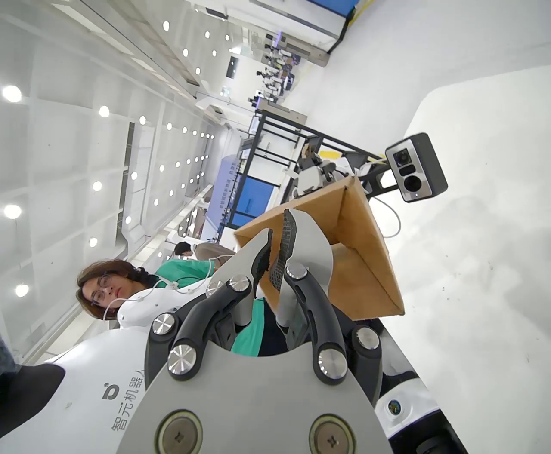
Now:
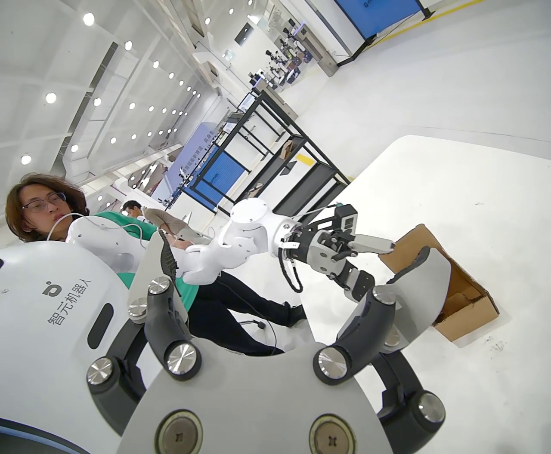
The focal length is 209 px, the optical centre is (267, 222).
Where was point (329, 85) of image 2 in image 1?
[327, 75]
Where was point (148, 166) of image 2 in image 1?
[190, 213]
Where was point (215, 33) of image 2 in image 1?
[208, 78]
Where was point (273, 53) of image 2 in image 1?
[263, 71]
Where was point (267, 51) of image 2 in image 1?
[257, 72]
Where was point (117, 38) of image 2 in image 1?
[131, 117]
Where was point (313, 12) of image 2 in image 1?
[285, 17]
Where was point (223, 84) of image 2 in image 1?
[229, 118]
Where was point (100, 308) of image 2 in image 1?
hidden
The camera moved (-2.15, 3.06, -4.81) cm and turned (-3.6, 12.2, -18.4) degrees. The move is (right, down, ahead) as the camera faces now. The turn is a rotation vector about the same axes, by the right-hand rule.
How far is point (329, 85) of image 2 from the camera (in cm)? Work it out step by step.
Match in image 1: (327, 75)
Lens distortion: too large to triangulate
Estimated depth ≈ 373.2 cm
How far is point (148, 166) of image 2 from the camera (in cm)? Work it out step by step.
Match in image 1: (190, 213)
Lens distortion: small
Without the rotation = (190, 213) rotated by (3.6, -12.2, 18.4) degrees = (144, 164)
Disparity in x = 144 - 148 = -4 px, too small to triangulate
Estimated depth ≈ 513.0 cm
